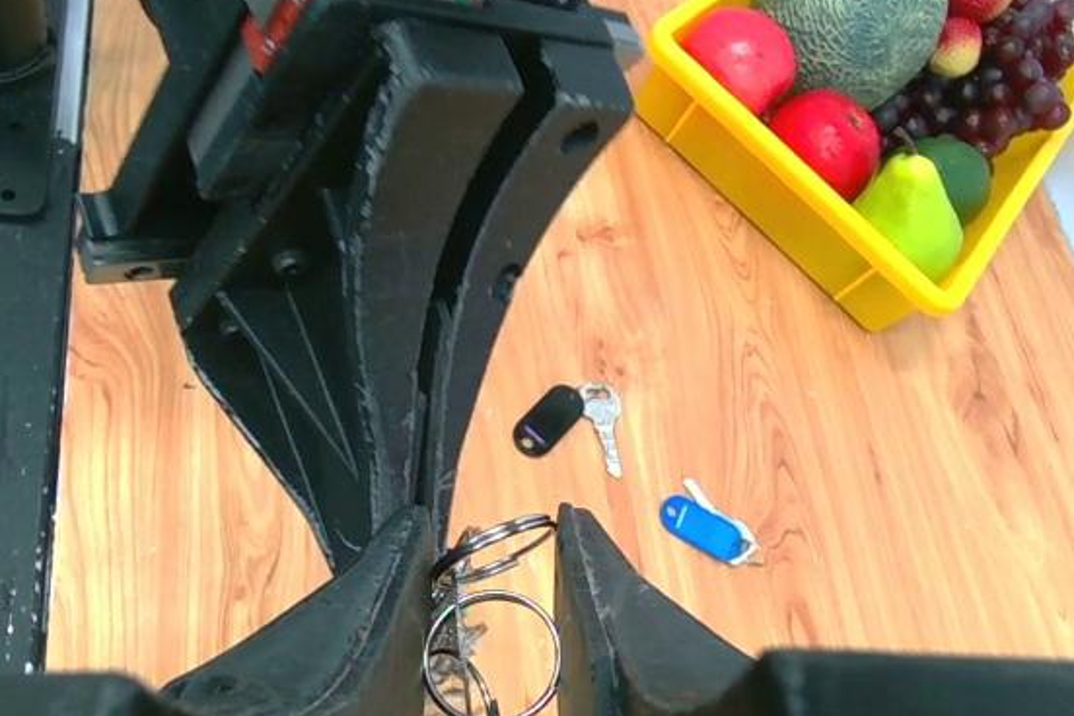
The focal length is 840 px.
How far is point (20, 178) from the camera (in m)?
0.389
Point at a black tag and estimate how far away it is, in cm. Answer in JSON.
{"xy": [551, 417], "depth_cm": 43.6}
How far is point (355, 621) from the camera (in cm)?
9.3
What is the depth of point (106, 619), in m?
0.337
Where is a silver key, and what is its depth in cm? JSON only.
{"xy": [604, 407], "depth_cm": 45.3}
